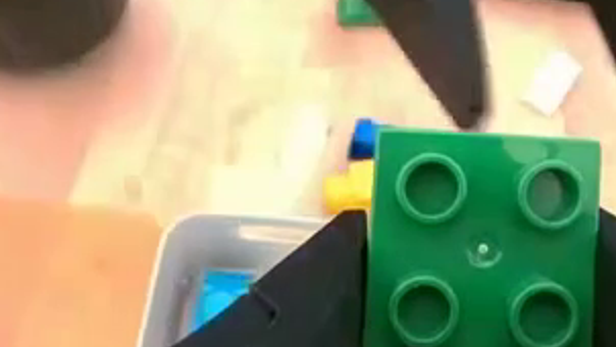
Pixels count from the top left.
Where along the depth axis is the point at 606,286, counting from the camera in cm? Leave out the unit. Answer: 8.4
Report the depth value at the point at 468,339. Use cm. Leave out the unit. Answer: 9.3
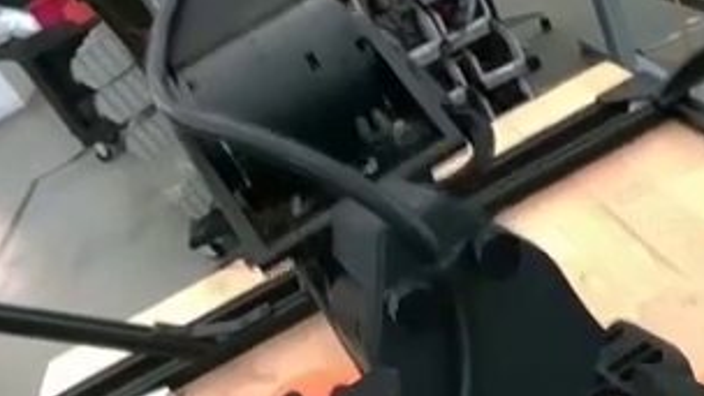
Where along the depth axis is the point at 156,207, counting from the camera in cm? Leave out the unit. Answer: 361.6
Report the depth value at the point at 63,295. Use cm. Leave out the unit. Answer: 323.7
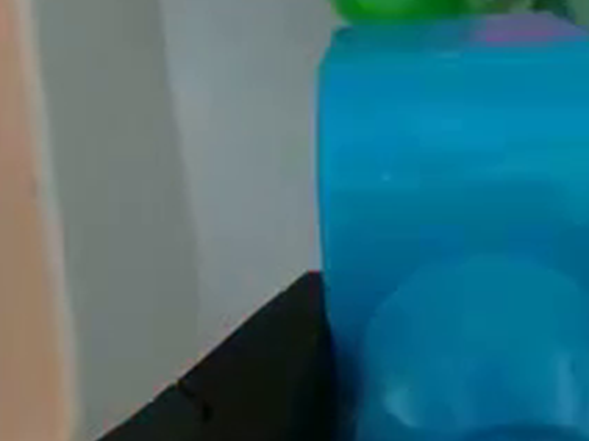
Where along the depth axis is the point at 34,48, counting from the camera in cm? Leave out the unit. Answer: 18.5
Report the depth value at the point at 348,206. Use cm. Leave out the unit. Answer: 8.2
